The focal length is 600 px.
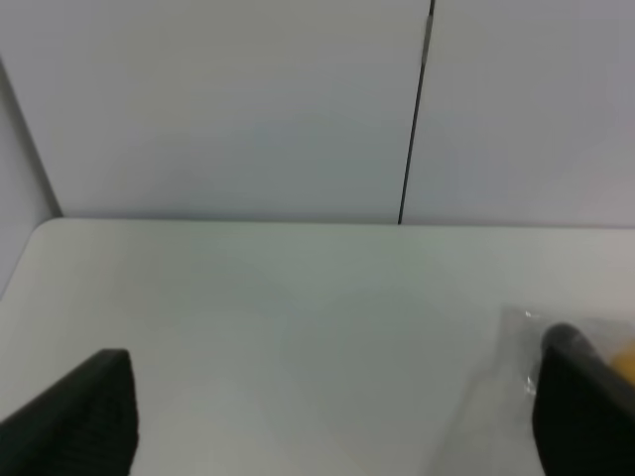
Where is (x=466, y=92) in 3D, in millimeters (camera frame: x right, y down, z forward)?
(142, -146, 598)

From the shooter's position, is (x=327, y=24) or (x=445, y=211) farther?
(x=445, y=211)

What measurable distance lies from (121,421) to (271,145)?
1.835 feet

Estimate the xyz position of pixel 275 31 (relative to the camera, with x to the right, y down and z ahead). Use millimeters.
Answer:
(-44, -191, 552)

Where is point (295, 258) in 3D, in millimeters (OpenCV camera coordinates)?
(-30, 19, 654)

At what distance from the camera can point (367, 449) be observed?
496 millimetres

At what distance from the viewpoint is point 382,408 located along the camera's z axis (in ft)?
1.72

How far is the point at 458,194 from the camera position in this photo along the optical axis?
0.70 metres

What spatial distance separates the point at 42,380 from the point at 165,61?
31.4 cm

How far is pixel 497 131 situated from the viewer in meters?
0.63

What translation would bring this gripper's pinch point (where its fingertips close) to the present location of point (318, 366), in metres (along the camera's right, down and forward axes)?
(-0.007, 0.086, 0.430)

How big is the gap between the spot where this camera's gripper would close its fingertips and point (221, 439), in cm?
41.1

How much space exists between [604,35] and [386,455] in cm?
42.0

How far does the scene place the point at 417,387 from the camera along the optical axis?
0.54 meters

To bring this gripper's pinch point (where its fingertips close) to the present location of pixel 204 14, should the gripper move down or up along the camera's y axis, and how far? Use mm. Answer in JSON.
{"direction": "up", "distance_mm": 232}

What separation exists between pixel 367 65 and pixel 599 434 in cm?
52.3

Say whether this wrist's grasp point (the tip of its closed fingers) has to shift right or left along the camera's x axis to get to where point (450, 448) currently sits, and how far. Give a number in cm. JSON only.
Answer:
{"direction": "right", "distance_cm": 10.2}

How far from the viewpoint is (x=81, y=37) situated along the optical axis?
0.56 m

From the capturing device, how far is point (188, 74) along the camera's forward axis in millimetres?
586

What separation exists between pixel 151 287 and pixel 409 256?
0.28m

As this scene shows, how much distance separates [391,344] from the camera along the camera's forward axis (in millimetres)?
572

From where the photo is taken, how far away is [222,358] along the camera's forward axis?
56.1 cm
